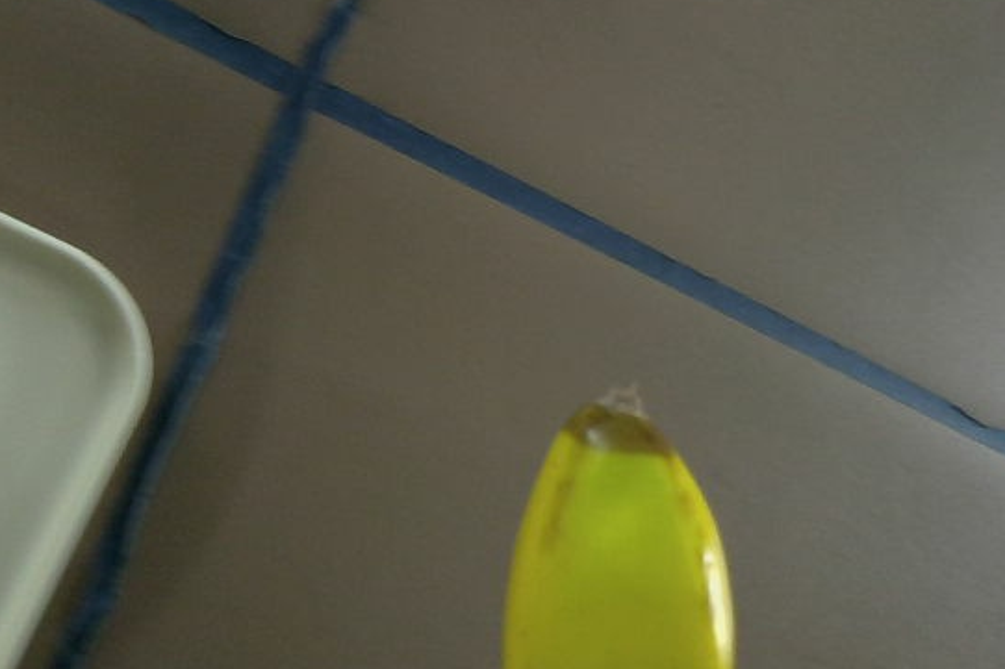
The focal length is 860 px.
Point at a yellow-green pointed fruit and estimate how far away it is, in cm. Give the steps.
Pixel: (622, 616)
Edges: (514, 558), (724, 558)
Size in the image = 724 - 514 = 210 px
True size ≈ 3.1 cm
Depth = focal length × true size / size in the image = 860 × 3.1 / 210 = 12.7 cm
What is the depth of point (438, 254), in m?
0.27
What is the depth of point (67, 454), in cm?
23.7
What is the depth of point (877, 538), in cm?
32.7
